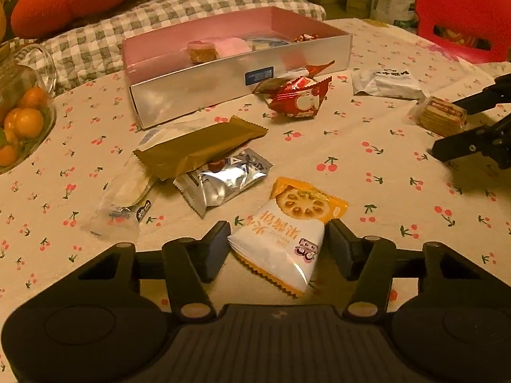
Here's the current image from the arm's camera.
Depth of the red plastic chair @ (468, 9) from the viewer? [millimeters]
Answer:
495 mm
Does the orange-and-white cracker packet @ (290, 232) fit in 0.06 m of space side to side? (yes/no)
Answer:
yes
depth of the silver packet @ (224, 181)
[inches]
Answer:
7.1 in
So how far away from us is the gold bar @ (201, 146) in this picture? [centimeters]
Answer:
19.4 cm
